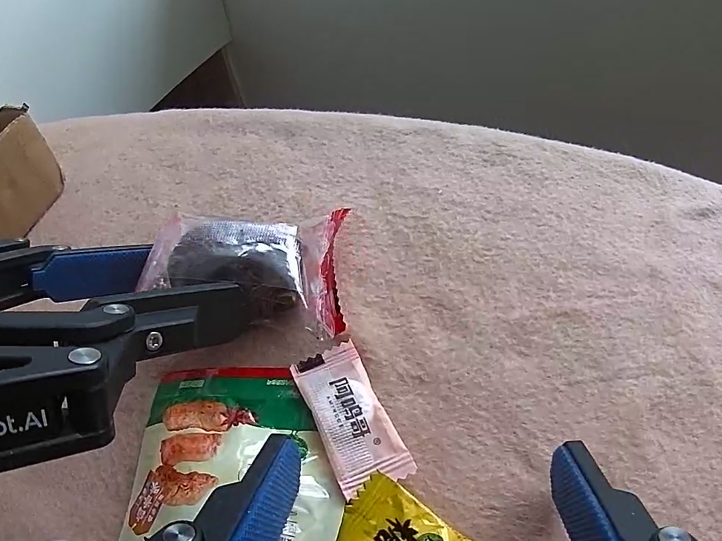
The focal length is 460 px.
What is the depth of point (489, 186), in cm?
18.8
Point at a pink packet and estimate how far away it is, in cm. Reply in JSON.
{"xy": [362, 442], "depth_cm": 12.5}
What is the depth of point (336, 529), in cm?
11.2
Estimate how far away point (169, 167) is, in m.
0.214
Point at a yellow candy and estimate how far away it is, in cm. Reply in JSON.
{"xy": [391, 536], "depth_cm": 11.2}
